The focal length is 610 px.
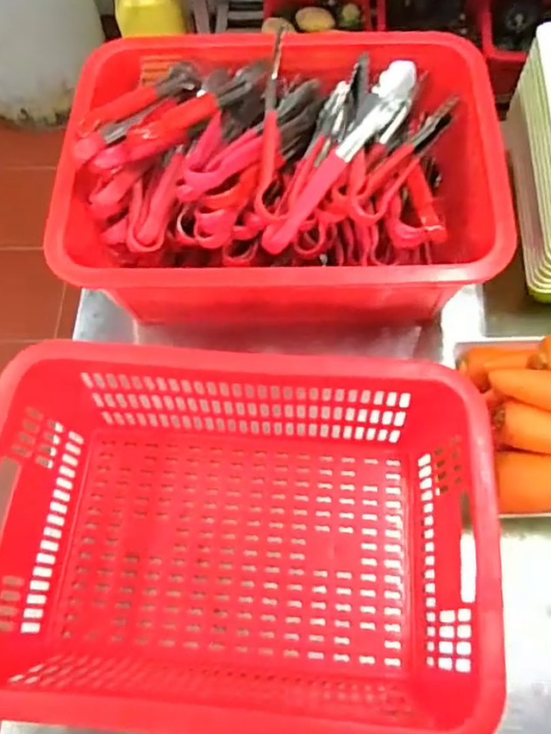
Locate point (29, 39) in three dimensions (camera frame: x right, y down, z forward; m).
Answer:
(-0.655, -0.875, 1.621)

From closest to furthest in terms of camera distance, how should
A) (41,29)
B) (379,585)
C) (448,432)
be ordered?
(448,432), (379,585), (41,29)

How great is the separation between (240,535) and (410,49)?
604 millimetres

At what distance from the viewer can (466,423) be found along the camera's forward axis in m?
0.55

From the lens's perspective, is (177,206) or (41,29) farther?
(41,29)

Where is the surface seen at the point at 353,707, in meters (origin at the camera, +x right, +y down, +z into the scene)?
(0.075, 0.325, 0.592)

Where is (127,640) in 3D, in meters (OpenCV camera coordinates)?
(-0.148, 0.274, 0.627)

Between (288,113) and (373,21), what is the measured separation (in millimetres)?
1257

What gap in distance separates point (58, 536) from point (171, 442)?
151mm

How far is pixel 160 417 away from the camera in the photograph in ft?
2.25

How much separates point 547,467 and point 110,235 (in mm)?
513

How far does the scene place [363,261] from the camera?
65.5cm

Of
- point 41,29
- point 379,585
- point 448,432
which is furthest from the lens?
point 41,29

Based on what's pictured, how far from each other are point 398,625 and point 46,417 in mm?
422

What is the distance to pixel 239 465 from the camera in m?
0.69

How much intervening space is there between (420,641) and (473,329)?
1.252 feet

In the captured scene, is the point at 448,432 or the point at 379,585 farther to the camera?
the point at 379,585

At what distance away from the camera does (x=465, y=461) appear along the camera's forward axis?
0.55m

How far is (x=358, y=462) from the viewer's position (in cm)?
68.7

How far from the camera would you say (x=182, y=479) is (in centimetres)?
68.8

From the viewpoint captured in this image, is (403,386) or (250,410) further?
(250,410)

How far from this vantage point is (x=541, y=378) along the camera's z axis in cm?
56.3

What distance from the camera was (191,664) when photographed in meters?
0.62
